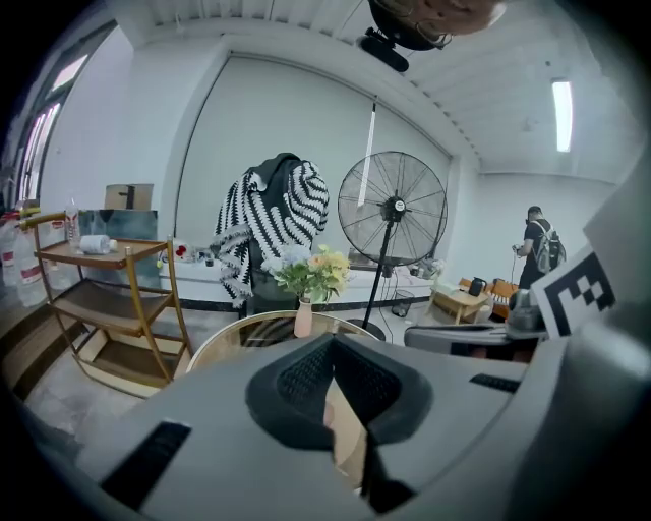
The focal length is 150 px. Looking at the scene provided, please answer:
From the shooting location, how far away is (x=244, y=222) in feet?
2.196

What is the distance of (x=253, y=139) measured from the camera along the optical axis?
3.519ft

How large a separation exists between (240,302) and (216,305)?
64.8 centimetres

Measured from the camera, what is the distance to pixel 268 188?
69.2 centimetres

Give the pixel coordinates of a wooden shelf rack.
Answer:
(113, 306)

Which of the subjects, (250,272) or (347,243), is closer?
(250,272)

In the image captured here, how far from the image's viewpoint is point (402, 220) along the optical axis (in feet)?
3.307

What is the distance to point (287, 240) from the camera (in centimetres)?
75.3

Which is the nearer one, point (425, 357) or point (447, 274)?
point (425, 357)

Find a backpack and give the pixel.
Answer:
(551,253)

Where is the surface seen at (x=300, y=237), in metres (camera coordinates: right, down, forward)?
(-0.125, -0.106, 0.748)

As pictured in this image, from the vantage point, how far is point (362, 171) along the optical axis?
89.7 centimetres

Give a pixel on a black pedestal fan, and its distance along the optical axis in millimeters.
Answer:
[397, 209], 919 millimeters

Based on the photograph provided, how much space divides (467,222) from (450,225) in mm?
546

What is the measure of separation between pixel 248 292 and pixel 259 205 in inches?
17.38

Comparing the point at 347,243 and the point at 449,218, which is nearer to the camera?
the point at 347,243

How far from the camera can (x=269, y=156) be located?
116.0 centimetres

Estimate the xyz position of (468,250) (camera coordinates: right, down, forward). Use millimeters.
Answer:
(2750, -156, 2331)

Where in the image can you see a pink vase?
(303, 319)

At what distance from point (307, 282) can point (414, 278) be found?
2007 mm

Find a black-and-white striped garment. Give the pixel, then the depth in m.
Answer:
(276,219), 0.745 m

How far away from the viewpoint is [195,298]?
1048 mm
